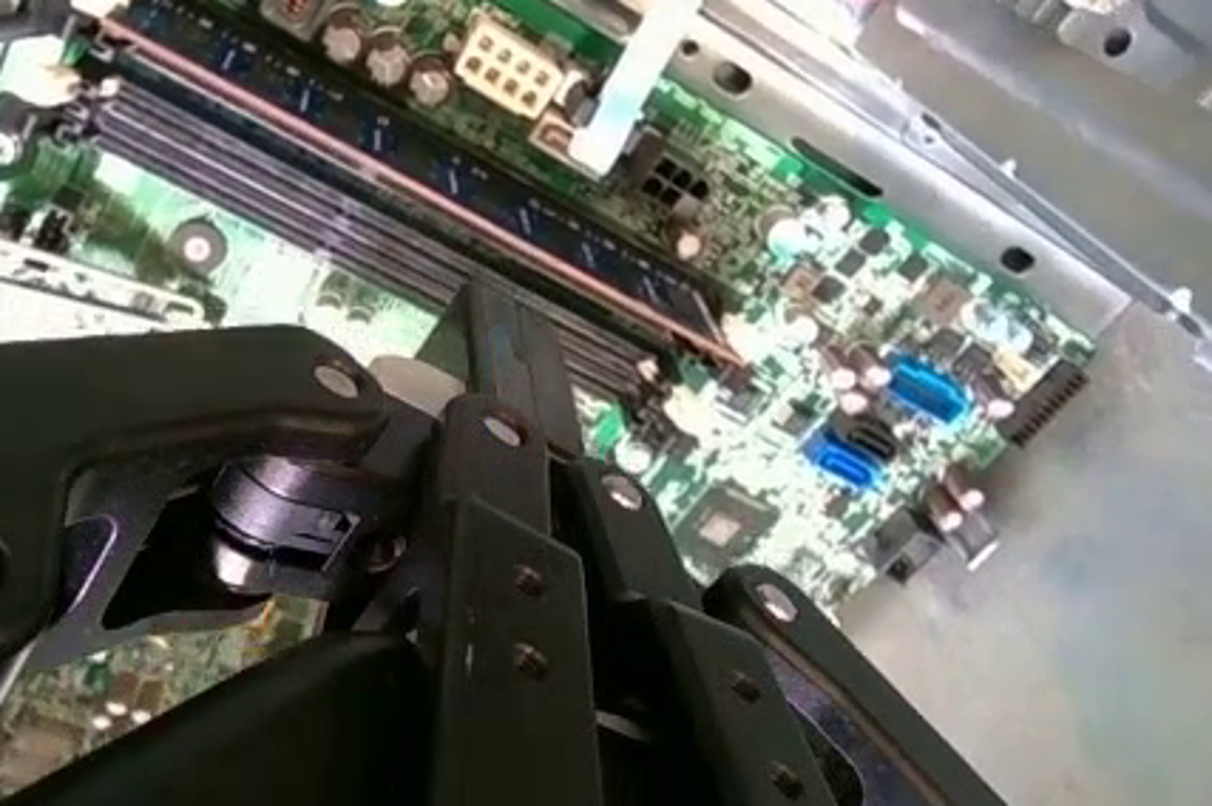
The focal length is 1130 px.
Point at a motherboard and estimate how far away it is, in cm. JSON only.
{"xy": [296, 112], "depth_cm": 19.8}
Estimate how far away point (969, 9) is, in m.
0.199
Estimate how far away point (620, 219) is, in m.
0.241
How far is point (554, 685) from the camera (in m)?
0.081
